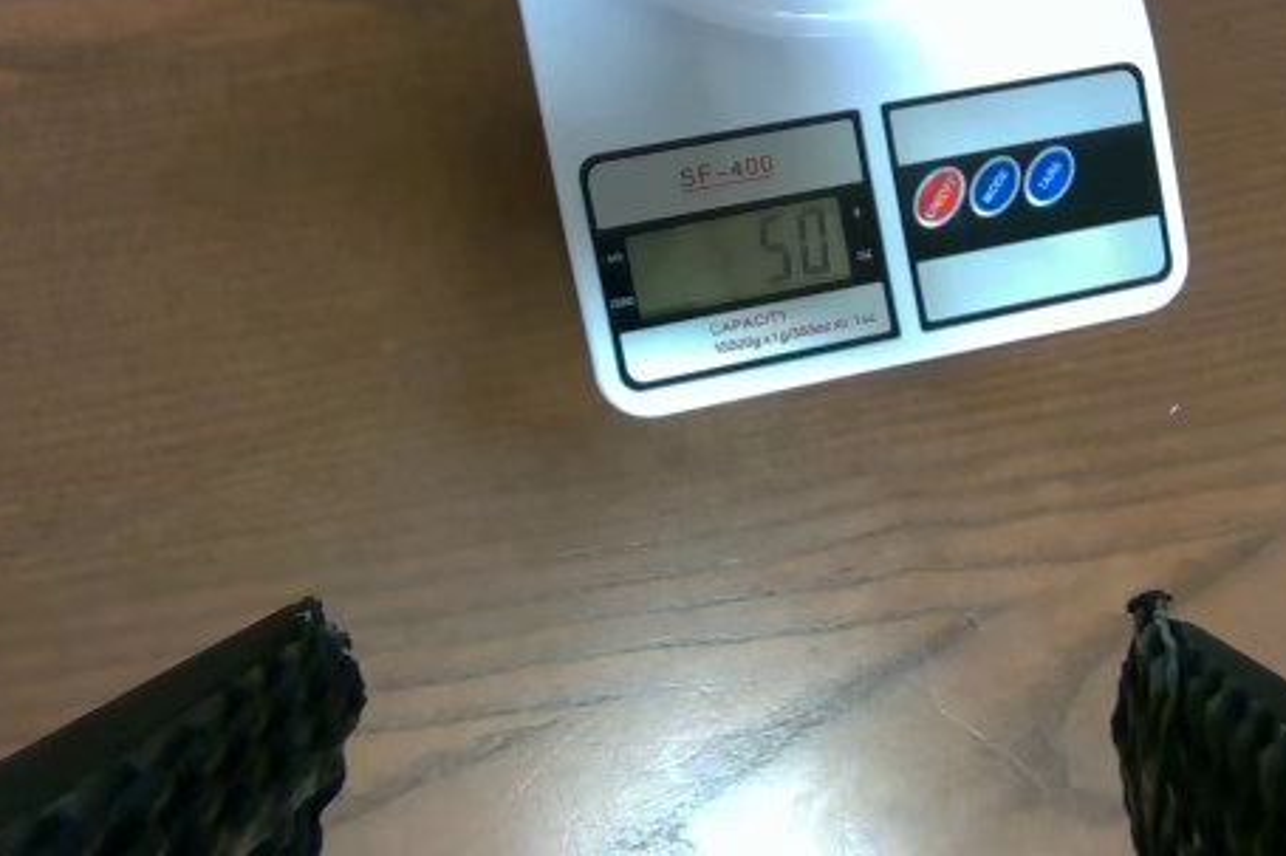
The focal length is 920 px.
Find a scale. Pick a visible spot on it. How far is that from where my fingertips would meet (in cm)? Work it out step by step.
Where the fingertips would meet: pixel (735, 674), depth ≈ 9.5 cm
Scale: pixel (854, 97), depth ≈ 21.8 cm
Ahead = object depth - fingertip depth = 21.8 - 9.5 = 12.3 cm
Right of the fingertips ≈ 2.7 cm
Down from the fingertips ≈ -9.4 cm
Straight-line distance = √(ahead² + right² + down²) = √(12.3² + 2.7² + (-9.4)²) = 15.7 cm
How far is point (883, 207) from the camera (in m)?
0.22
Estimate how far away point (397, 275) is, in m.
0.23
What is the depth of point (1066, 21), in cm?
22.6
